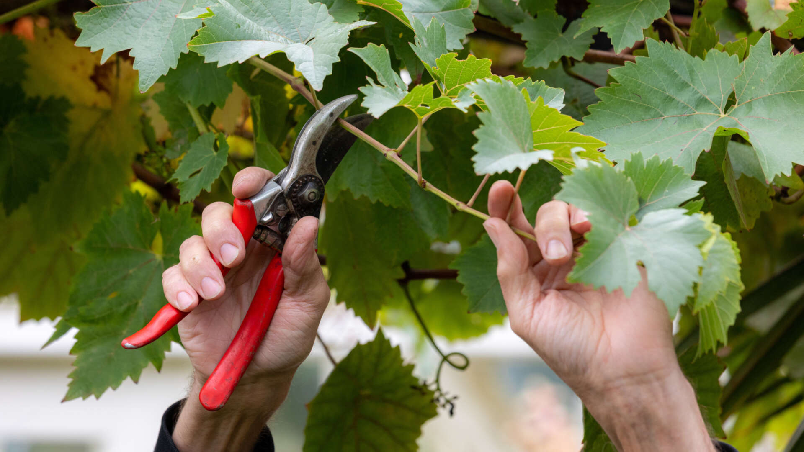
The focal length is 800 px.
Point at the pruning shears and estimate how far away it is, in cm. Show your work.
Location: (274, 235)
Endpoints: (199, 399), (351, 95)
Size in pixels = sqrt((351 - 199)**2 + (399 - 95)**2) = 340 px
Real size ~ 20.0 cm
Distance from the camera = focal length * real size / size in pixels = 800 * 20.0 / 340 = 47.1 cm
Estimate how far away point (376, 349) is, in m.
0.74
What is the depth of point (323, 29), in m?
0.41
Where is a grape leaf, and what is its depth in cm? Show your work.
Location: (122, 292)
Endpoints: (87, 396), (146, 205)
Size in pixels = sqrt((146 - 87)**2 + (396 - 205)**2) = 200 px
Real size ~ 14.8 cm
Distance from the camera = focal length * real size / size in pixels = 800 * 14.8 / 200 = 59.2 cm
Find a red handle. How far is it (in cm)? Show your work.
Location: (245, 338)
Endpoints: (210, 410), (281, 256)
Size in pixels = sqrt((281 - 210)**2 + (410 - 256)**2) = 170 px
Real size ~ 10.2 cm
Distance from the camera = focal length * real size / size in pixels = 800 * 10.2 / 170 = 48.0 cm
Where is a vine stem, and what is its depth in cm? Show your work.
Location: (379, 145)
Endpoints: (248, 59), (535, 240)
Size in pixels = sqrt((535 - 248)**2 + (240 - 59)**2) = 339 px
Real size ~ 18.7 cm
Distance from the camera = focal length * real size / size in pixels = 800 * 18.7 / 339 = 44.1 cm
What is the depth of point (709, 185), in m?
0.52
